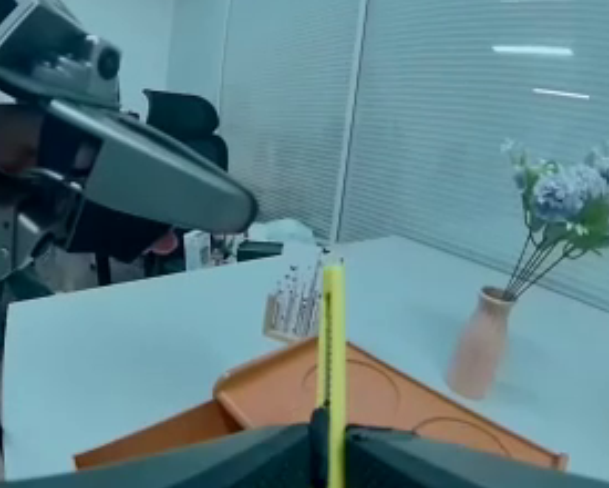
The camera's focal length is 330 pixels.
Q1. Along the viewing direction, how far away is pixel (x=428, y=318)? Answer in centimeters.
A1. 54.9

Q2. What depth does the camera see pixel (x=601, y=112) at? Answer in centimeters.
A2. 59.9

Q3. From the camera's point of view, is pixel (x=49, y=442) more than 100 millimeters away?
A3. yes

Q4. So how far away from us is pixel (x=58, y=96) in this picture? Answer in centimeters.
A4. 12.4

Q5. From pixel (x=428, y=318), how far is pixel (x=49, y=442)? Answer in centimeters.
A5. 55.3

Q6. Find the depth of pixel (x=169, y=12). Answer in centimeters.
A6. 263.1

